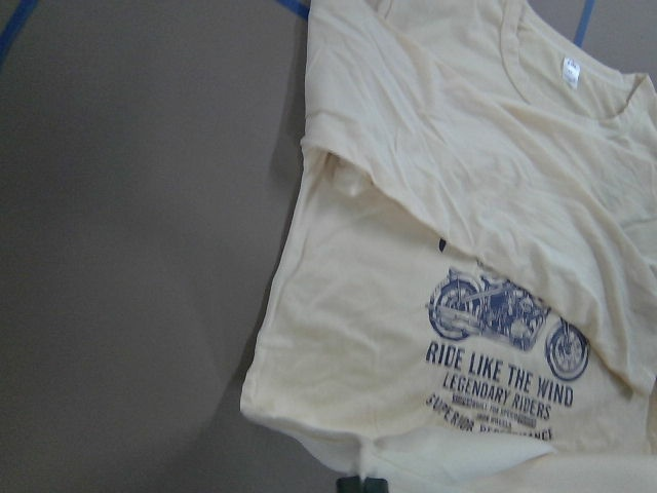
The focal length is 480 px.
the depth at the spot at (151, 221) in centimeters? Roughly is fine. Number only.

32

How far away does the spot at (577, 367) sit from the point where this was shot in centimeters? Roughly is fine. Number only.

43

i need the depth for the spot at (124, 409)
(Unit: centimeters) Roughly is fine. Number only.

30

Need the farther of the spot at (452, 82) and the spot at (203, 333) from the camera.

spot at (452, 82)

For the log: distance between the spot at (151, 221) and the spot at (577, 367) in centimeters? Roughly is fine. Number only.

38

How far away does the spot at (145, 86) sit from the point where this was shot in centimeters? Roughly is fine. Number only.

32

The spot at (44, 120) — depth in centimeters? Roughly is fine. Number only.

30

